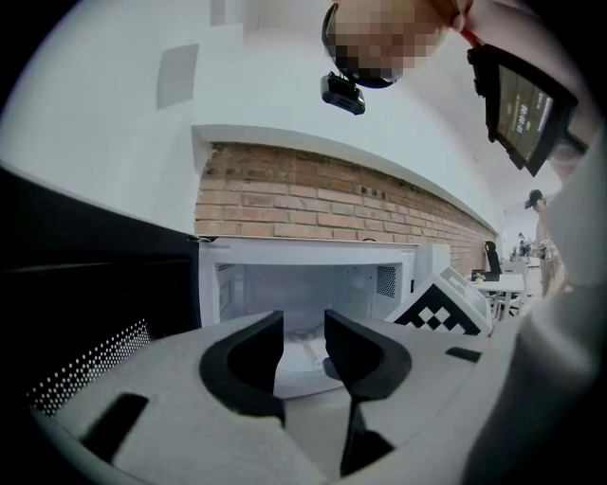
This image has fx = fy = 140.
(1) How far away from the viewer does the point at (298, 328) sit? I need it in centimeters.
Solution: The depth is 32.1cm.
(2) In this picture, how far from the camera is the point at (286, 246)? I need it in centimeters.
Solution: Roughly 16.9cm.
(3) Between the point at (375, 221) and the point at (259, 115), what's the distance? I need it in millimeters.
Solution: They're about 672mm apart.
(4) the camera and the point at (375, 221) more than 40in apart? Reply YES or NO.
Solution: NO.
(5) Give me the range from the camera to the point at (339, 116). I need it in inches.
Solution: Roughly 19.0in from the viewpoint.
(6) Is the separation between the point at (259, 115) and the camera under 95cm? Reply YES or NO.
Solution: YES.
